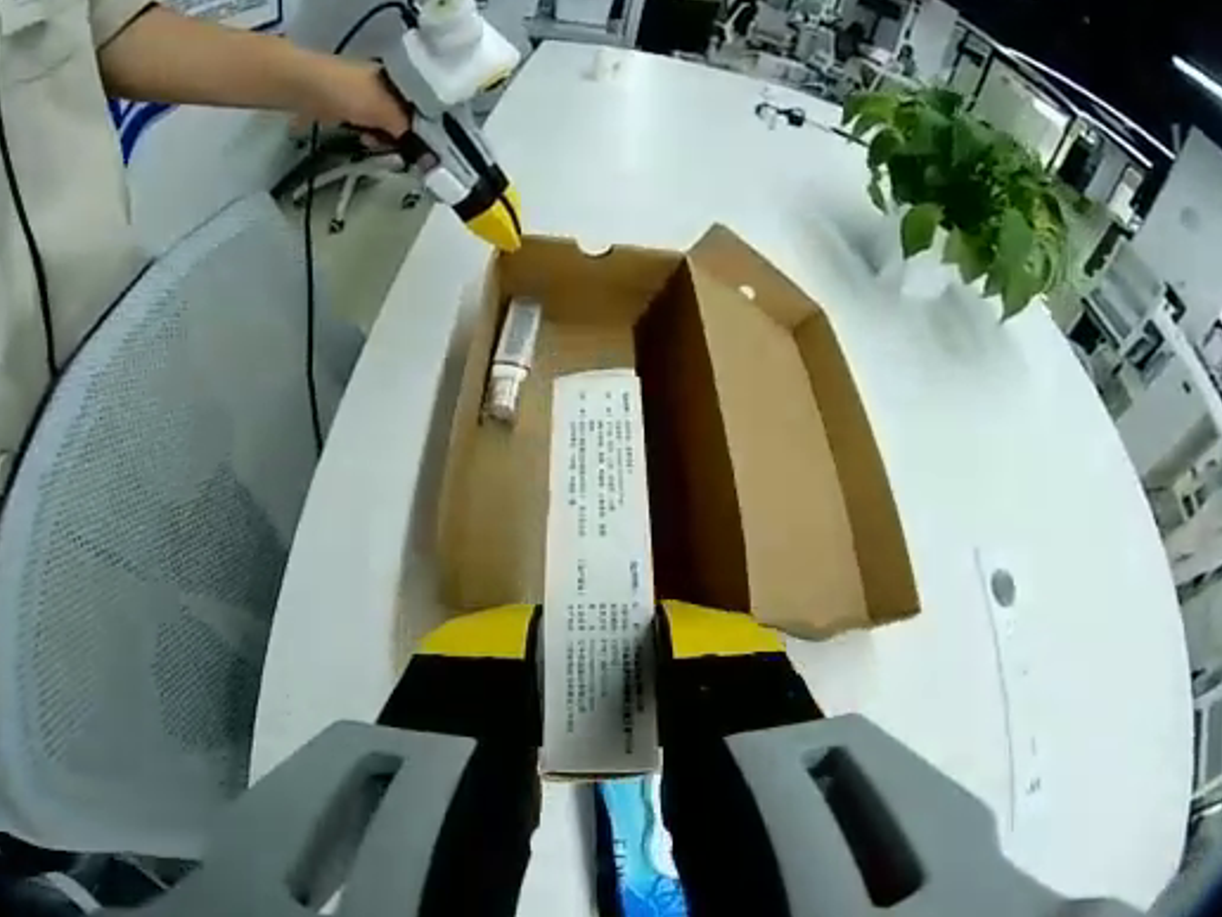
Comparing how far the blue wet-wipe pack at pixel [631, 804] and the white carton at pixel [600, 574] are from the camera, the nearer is the white carton.
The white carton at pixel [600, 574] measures 25 millimetres across.
